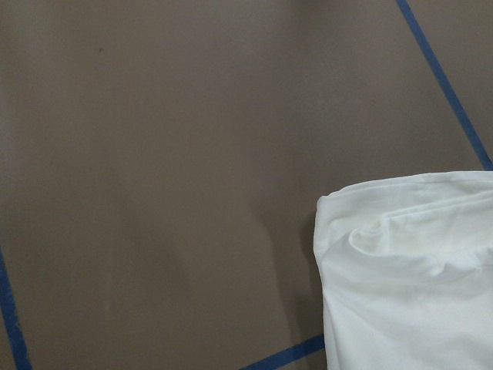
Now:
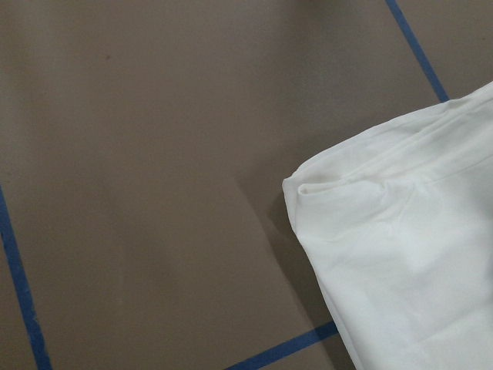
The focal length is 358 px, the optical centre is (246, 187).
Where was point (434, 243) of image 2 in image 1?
[439, 254]
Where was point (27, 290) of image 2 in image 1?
[9, 294]
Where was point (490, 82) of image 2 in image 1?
out of view
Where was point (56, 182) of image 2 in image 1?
[42, 181]
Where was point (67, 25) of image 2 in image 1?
[58, 15]
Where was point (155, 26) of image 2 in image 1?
[151, 19]
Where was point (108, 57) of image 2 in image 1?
[100, 50]
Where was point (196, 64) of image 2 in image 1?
[192, 59]
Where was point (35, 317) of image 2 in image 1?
[17, 323]
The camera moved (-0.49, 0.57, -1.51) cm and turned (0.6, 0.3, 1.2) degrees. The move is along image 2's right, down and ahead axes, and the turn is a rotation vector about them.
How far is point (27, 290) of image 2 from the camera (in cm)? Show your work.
Match in image 1: (9, 294)
Lens distortion: small
With the camera's turn undone = (9, 294) rotated by (-0.6, -0.3, -1.2) degrees = (8, 303)
Shift in x = 8 - 27 = -19 px
Pixels from centre = 8 - 246 = -238 px
Depth = (focal length × move right - pixels from centre × move ahead) / shift = (358 × (-0.49) - (-238) × (-1.51)) / (-19) = (-175.42 - 359.38) / (-19) = -534.8 / (-19) = 28.1 cm
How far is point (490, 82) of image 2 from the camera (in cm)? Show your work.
Match in image 1: out of view, so can't triangulate
Estimated depth ≈ 34.6 cm
